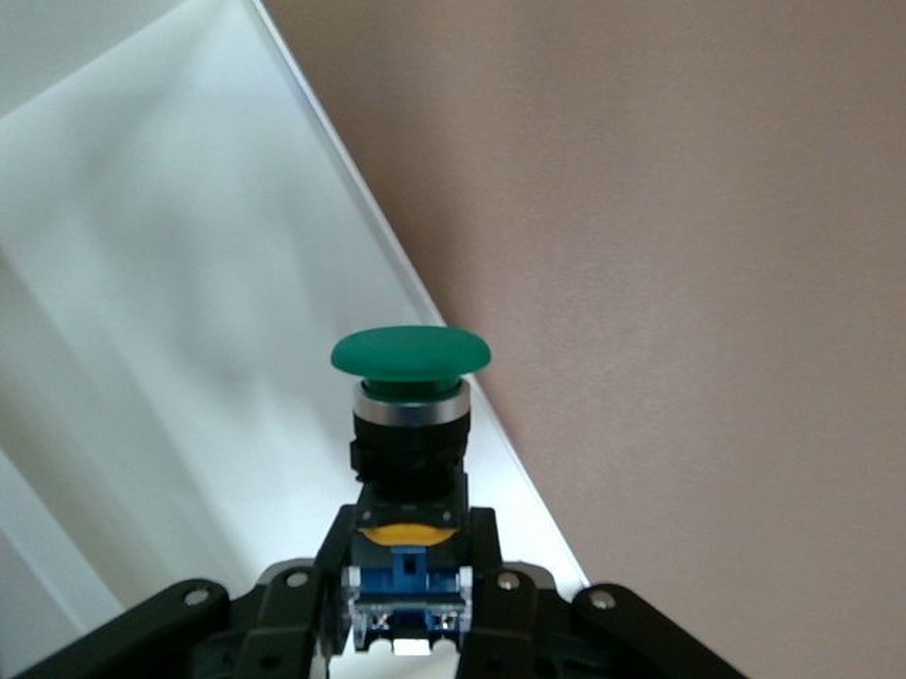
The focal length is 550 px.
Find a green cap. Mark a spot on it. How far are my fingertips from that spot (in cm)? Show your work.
Where the fingertips would meet: pixel (420, 541), depth ≈ 16.4 cm
Green cap: pixel (404, 361), depth ≈ 12.3 cm
Forward = object depth - fingertip depth = 12.3 - 16.4 = -4.1 cm
Right of the fingertips ≈ -0.1 cm
Down from the fingertips ≈ -5.5 cm
Straight-line distance = sqrt(forward^2 + right^2 + down^2) = sqrt((-4.1)^2 + (-0.1)^2 + (-5.5)^2) = 6.9 cm
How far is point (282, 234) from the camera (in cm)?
24.6
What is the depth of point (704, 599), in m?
0.297
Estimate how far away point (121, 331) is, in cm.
24.7
